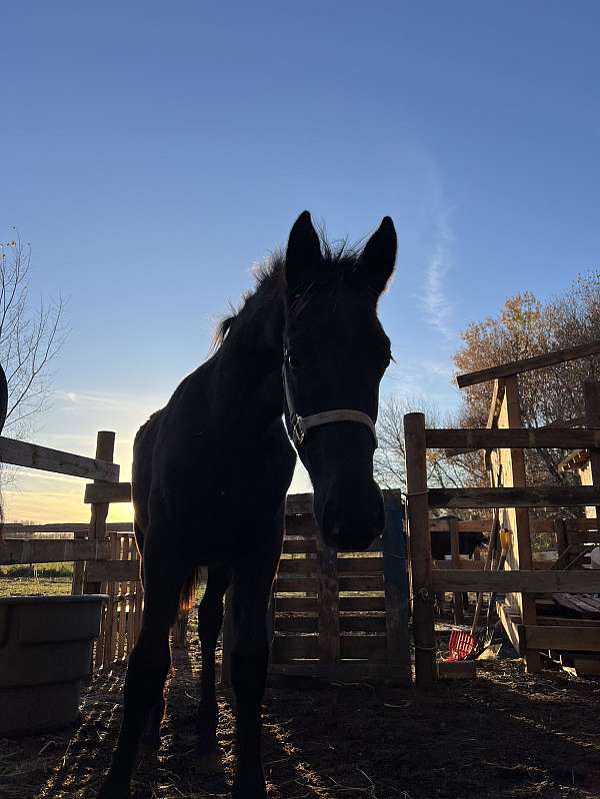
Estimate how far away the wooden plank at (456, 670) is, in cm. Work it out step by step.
Edge pixels: (436, 670), (476, 670)
Physical span ≈ 34.8 cm
Span in pixels = 476 − 436 = 40 px
Focal length ≈ 590 px
Depth = focal length × physical span / span in pixels = 590 × 34.8 / 40 = 513.3 cm
